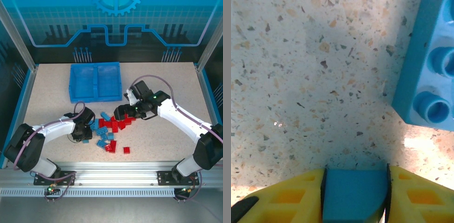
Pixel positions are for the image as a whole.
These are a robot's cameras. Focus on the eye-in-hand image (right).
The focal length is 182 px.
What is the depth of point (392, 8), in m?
0.07
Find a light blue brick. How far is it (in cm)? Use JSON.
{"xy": [354, 199], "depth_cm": 7.4}
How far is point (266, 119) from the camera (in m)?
0.08
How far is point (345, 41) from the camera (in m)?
0.07
